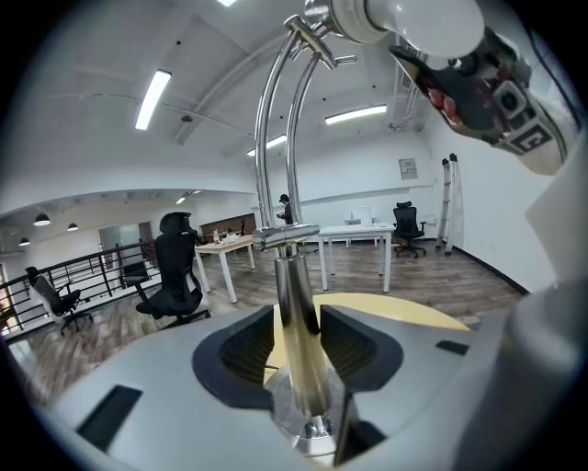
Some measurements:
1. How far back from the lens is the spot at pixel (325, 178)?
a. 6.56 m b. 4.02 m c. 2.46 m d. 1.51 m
b
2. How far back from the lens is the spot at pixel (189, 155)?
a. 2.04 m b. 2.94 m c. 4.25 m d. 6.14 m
b
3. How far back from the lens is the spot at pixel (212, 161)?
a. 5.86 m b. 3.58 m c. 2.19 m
b
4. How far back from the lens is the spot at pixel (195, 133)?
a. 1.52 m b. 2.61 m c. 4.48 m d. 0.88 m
b
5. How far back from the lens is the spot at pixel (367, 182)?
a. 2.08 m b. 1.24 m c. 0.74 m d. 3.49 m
d
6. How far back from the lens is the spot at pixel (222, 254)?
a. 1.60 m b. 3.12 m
a
